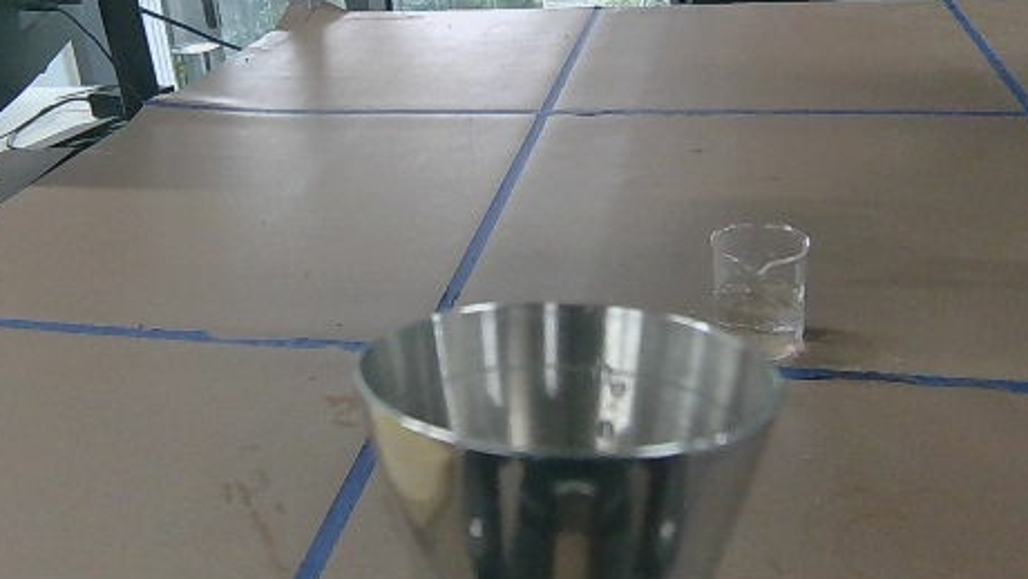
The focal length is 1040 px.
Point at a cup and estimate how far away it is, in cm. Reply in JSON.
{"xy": [760, 287], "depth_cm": 53.7}
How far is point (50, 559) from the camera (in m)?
0.442
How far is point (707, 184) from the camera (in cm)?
75.9
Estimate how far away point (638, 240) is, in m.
0.683
